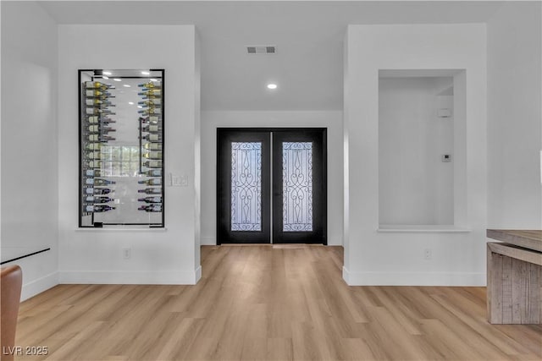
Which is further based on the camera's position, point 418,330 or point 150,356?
point 418,330

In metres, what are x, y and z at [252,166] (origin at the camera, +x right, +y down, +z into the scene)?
(-0.34, -0.25, 6.13)

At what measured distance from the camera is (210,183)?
6129mm

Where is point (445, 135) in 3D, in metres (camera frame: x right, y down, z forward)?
(2.69, -0.69, 5.10)

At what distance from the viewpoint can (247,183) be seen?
20.1 ft

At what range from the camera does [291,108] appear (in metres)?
6.01

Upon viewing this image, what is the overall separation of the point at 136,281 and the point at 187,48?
2.52 metres

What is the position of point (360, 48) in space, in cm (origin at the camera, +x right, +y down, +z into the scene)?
(94, -139, 350)

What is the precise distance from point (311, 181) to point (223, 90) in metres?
2.29

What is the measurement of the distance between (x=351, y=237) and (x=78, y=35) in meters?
3.59

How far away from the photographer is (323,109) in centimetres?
605

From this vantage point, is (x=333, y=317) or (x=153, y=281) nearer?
(x=333, y=317)

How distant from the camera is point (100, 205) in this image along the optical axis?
11.6 ft

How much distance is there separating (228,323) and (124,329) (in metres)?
0.74

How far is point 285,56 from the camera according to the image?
413 centimetres

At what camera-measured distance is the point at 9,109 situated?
9.32ft

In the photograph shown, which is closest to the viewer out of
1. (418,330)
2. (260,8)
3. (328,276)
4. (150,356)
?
(150,356)

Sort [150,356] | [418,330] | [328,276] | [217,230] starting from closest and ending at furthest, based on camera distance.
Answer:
1. [150,356]
2. [418,330]
3. [328,276]
4. [217,230]

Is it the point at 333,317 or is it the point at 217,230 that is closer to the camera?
the point at 333,317

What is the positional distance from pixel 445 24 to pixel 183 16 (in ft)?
8.92

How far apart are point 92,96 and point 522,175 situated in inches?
168

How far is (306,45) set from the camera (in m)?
3.86

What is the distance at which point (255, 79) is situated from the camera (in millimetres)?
4816
